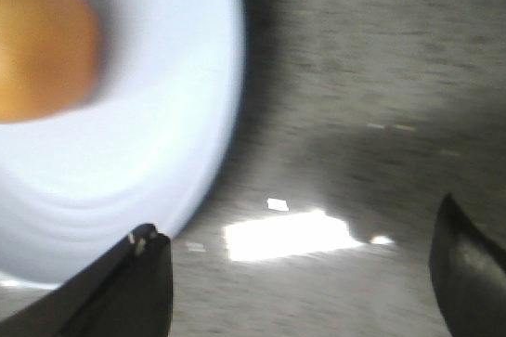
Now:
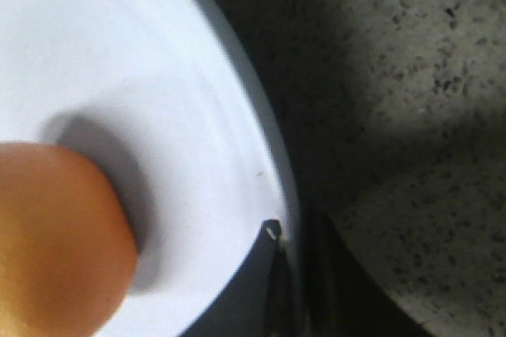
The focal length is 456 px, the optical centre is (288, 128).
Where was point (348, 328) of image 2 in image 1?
on the gripper
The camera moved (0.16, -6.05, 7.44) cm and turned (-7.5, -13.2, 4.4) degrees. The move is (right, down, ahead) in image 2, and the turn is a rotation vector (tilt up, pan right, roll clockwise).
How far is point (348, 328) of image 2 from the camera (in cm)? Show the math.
Same point in image 1: it moves with the camera, so can't triangulate
Depth ≈ 6.8 cm
